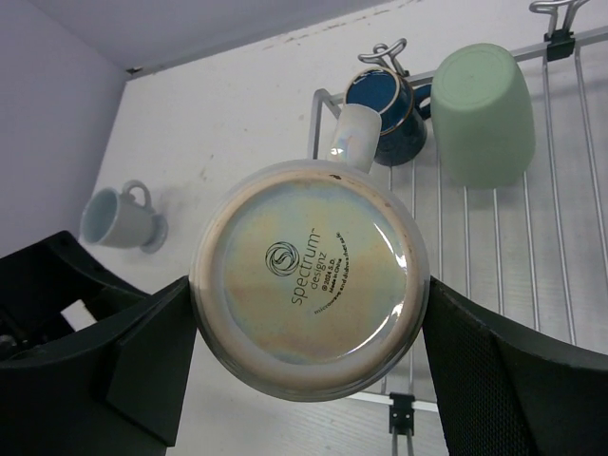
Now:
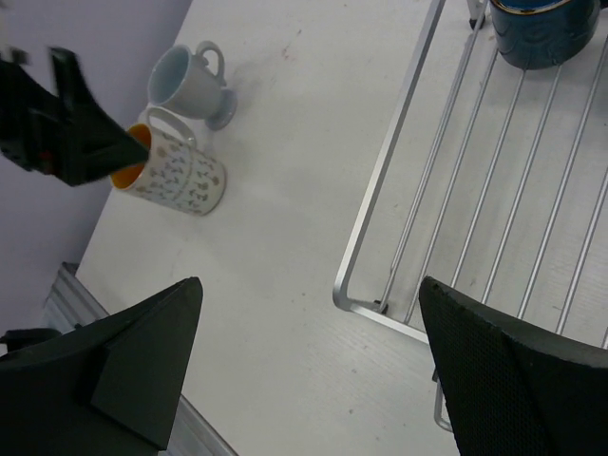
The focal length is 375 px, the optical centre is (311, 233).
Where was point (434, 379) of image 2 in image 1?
[396, 432]
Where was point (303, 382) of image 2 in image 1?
out of view
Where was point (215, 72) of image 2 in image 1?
[143, 204]
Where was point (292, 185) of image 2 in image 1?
hidden
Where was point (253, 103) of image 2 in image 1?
[182, 222]
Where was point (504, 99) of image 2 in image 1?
[386, 185]
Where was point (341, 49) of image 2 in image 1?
[250, 165]
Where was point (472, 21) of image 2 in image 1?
hidden
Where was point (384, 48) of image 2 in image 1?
[285, 160]
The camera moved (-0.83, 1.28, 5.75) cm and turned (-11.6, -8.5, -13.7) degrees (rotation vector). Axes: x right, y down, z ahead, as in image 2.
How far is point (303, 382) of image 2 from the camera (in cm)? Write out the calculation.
Same point in image 1: out of view, so can't triangulate
Depth ≈ 37.8 cm
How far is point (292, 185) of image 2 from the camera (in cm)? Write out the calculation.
Same point in image 1: hidden, so can't triangulate
Depth ≈ 44.7 cm
